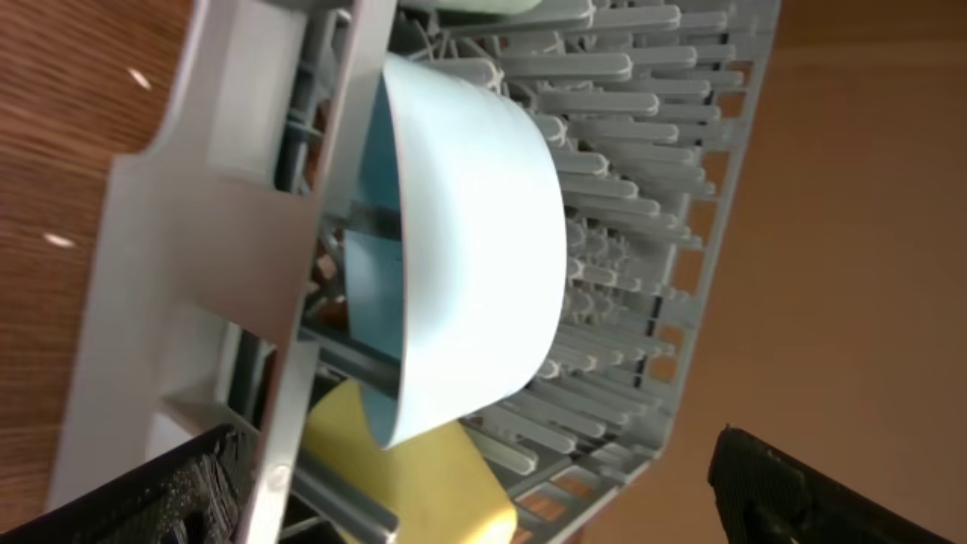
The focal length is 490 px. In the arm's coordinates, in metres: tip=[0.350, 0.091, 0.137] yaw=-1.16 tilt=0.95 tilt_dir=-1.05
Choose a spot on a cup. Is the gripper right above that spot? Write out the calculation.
Cup: pixel (423, 484)
Spot straight below the gripper: (393, 409)
Error right in the image ~ 0.048 m
Error up in the image ~ -0.077 m
Image right, in the arm's axes = (cos(yaw), sin(yaw)) = (cos(-1.16), sin(-1.16)) = (0.399, -0.917)
Image up, in the arm's axes = (-sin(yaw), cos(yaw)) = (0.917, 0.399)
Move = error right * image right + error up * image up = 0.048 * (0.399, -0.917) + (-0.077) * (0.917, 0.399) = (-0.051, -0.075) m
Goal = tip + move = (0.350, 0.091) + (-0.051, -0.075) = (0.299, 0.016) m
Distance to move = sqrt((-0.051)**2 + (-0.075)**2) = 0.091 m
Lined up (within 0.02 m)? 0.091 >= 0.02, so no
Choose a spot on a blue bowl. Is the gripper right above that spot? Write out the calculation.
Blue bowl: pixel (470, 227)
Spot straight below the gripper: (393, 409)
Error right in the image ~ 0.023 m
Error up in the image ~ 0.037 m
Image right, in the arm's axes = (cos(yaw), sin(yaw)) = (cos(-1.16), sin(-1.16)) = (0.399, -0.917)
Image up, in the arm's axes = (-sin(yaw), cos(yaw)) = (0.917, 0.399)
Move = error right * image right + error up * image up = 0.023 * (0.399, -0.917) + 0.037 * (0.917, 0.399) = (0.043, -0.006) m
Goal = tip + move = (0.350, 0.091) + (0.043, -0.006) = (0.393, 0.085) m
Distance to move = sqrt(0.043**2 + (-0.006)**2) = 0.043 m
Lined up (within 0.02 m)? 0.043 >= 0.02, so no
